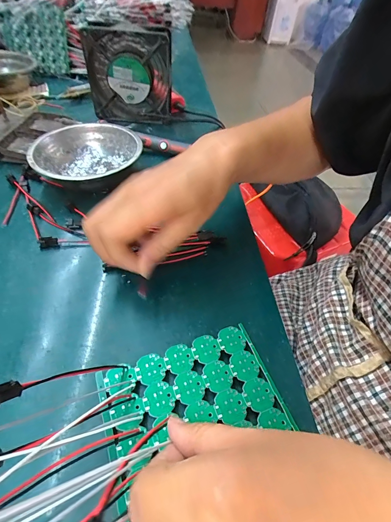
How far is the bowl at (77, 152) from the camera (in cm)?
35.1
